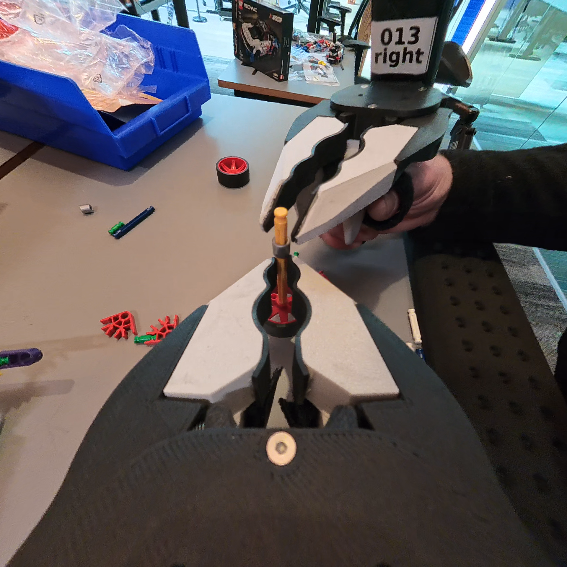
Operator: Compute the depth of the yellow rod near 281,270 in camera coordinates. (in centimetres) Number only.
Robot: 13.2
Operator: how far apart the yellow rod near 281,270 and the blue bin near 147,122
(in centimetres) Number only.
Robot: 30.5
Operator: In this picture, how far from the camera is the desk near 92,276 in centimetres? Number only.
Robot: 23.0
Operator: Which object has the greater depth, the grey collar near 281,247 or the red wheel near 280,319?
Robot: red wheel
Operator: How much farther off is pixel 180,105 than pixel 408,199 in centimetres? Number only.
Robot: 18.9
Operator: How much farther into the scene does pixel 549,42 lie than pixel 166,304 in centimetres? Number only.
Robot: 252.4
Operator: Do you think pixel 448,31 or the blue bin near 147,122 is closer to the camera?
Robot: blue bin near 147,122
